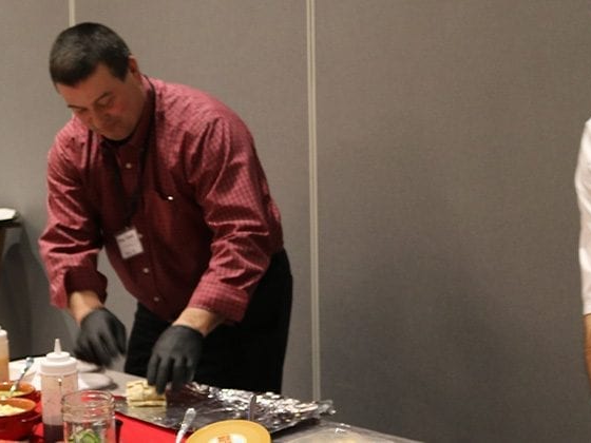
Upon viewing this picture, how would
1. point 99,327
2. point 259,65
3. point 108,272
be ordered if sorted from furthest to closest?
point 108,272, point 259,65, point 99,327

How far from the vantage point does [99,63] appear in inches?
90.1

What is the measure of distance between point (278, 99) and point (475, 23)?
773 millimetres

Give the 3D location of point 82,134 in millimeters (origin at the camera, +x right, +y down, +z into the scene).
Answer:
(-503, -206, 2508)

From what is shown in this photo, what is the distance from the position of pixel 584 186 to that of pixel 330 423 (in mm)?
585

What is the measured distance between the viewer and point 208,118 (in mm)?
2435

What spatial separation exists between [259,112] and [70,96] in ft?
3.78

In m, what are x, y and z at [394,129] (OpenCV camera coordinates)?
(0.28, -0.26, 3.03)

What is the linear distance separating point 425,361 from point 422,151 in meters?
0.61

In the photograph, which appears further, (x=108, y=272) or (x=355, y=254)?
(x=108, y=272)

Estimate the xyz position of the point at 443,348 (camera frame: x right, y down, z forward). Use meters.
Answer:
(0.42, 0.36, 3.01)

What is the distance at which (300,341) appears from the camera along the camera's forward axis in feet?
11.1

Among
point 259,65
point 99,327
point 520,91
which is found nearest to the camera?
point 99,327

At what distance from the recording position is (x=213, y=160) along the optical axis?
2388 mm

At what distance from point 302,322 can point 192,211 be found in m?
0.99

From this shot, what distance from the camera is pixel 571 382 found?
272 centimetres

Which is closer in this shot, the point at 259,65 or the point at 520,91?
the point at 520,91

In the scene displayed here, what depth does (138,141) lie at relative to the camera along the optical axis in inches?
96.3

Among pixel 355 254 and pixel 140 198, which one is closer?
pixel 140 198

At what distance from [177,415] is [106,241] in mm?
810

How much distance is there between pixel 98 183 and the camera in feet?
8.18

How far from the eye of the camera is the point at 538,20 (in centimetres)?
266

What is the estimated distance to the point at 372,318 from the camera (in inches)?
125
